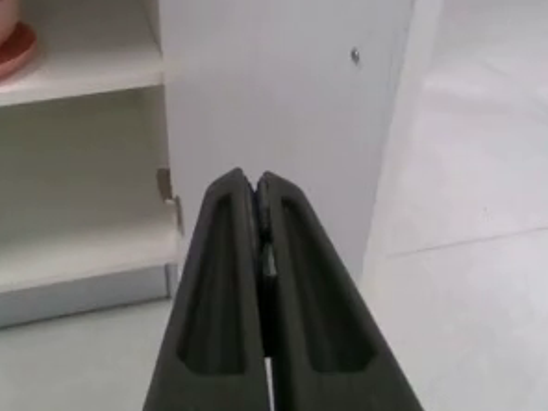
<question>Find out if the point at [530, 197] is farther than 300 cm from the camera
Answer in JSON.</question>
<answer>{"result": false}</answer>
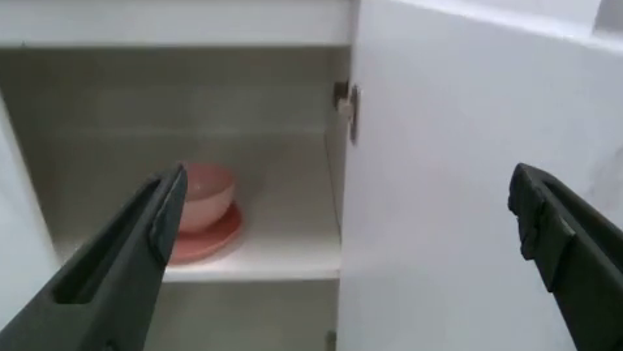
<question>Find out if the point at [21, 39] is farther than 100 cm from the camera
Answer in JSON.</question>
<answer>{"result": false}</answer>
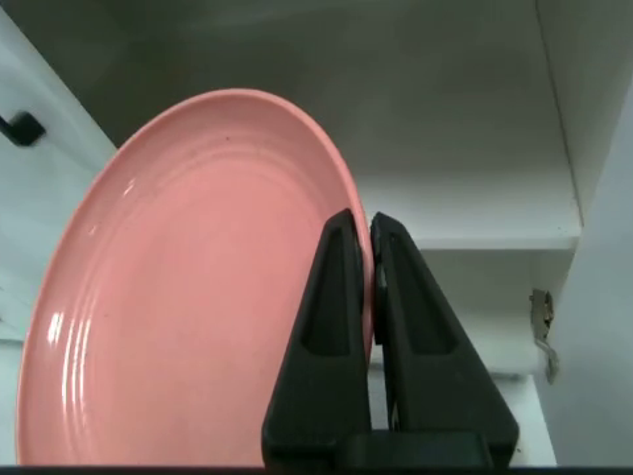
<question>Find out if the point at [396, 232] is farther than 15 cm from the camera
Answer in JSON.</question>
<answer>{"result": false}</answer>
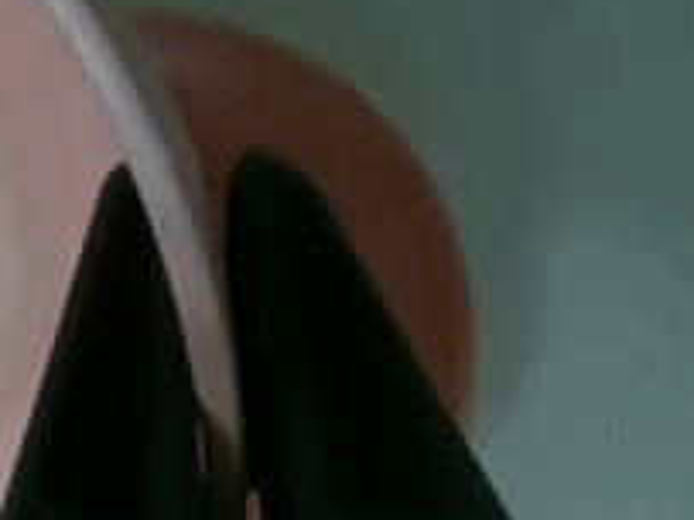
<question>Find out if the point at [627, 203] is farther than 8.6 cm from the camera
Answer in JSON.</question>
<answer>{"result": true}</answer>
